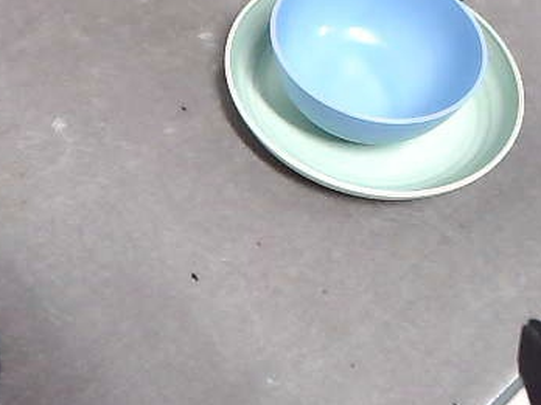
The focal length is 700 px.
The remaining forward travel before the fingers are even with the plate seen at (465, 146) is 34.4 cm.
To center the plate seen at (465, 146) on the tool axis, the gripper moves 13.5 cm right and 7.7 cm down.
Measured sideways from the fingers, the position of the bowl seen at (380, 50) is 8.2 cm right.
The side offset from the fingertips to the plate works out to 13.5 cm right.
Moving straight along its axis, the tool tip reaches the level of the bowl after 38.9 cm.
